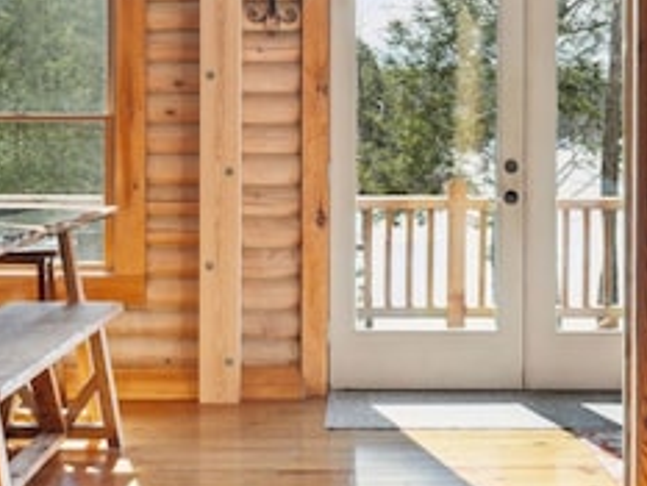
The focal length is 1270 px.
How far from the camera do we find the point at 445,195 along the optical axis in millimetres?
6156

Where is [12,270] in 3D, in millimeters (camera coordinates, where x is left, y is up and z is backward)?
(1491, -130, -6104)

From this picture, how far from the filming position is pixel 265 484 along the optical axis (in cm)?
453

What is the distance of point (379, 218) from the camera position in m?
6.17

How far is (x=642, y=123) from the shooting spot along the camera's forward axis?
11.2 ft

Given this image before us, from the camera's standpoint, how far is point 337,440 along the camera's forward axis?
5.19 m

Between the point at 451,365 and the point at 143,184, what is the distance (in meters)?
1.72

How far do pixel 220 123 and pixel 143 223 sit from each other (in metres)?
0.61

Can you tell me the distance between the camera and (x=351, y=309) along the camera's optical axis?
6.16 metres

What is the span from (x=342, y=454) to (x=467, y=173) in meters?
1.78

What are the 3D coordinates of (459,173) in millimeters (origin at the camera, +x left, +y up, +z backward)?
(-664, 341, -6154)

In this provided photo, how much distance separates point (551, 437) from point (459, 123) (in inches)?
65.4

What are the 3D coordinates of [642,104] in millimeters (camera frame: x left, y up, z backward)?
(-871, 379, -3426)

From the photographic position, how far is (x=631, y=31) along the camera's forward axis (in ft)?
11.3

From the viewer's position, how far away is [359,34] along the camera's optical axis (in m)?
6.10

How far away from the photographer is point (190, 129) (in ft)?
19.8

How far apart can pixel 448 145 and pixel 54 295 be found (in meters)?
2.01

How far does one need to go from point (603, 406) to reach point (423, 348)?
90cm
